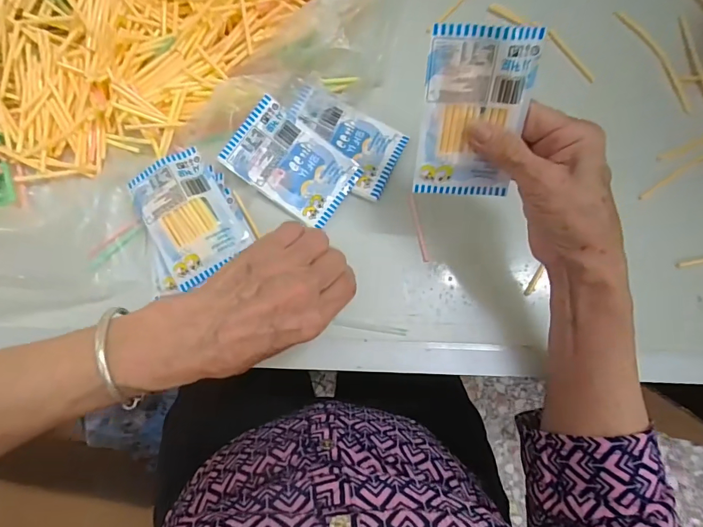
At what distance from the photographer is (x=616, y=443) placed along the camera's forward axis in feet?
0.860

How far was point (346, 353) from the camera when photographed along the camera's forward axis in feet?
1.100

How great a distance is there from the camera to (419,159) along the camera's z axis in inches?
11.15

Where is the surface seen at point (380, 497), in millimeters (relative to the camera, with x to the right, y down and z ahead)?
(19, 154, 274)

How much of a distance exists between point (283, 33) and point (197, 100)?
94 millimetres

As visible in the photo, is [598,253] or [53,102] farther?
[53,102]

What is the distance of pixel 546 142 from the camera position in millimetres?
258

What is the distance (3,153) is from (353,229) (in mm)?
309

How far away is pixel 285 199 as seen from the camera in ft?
1.168

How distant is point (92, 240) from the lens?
1.122ft

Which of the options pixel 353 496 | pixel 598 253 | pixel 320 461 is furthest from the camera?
pixel 320 461

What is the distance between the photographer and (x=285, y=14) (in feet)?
1.181

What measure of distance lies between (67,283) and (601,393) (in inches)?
15.16

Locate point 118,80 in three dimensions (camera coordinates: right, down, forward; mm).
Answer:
(-195, -153, 350)

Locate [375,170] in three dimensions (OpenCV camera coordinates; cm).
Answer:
(2.0, -8.0, 36.1)

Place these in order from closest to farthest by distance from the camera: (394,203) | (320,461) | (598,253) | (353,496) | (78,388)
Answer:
(78,388) < (598,253) < (353,496) < (320,461) < (394,203)

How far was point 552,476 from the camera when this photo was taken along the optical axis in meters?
0.293

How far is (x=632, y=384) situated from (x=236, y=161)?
1.086ft

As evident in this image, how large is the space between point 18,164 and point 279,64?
24.5 centimetres

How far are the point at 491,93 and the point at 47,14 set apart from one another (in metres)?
0.383

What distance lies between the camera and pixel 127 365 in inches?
8.96

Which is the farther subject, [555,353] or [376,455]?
[376,455]

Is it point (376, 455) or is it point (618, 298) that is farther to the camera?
point (376, 455)
